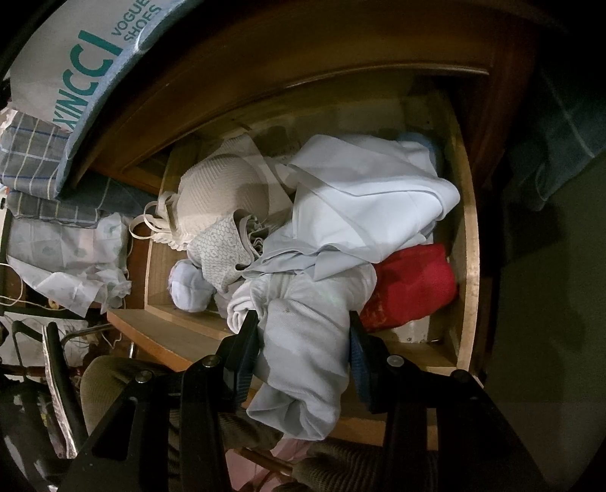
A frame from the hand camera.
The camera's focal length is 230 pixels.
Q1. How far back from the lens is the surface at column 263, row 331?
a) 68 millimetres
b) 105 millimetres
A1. b)

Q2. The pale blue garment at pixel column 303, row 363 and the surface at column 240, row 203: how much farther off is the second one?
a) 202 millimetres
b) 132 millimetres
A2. b)

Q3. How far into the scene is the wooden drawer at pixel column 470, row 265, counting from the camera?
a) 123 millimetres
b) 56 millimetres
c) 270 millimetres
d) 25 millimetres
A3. a)

